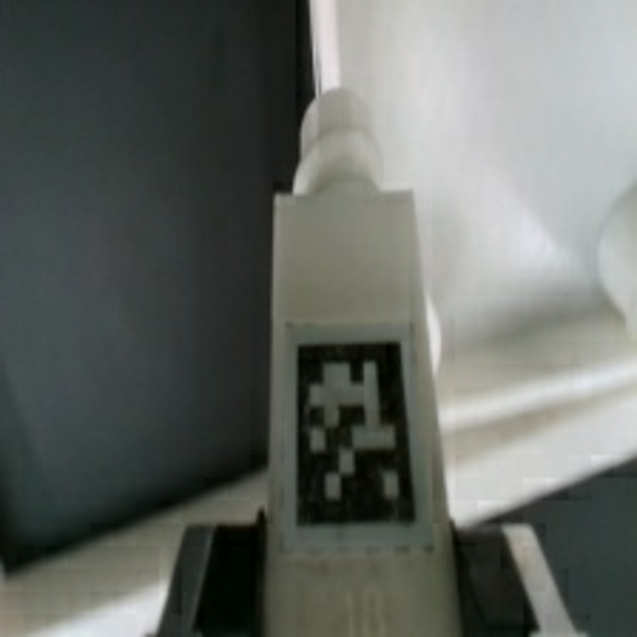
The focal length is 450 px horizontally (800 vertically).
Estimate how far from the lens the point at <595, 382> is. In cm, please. ~19.5 centimetres
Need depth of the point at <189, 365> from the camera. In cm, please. ~20.5 centimetres
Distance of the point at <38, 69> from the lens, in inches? ~6.5 inches
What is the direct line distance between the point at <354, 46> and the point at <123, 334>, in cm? ~12.0 centimetres
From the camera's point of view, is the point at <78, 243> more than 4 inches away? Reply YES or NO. YES
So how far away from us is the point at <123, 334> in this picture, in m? ~0.197 metres
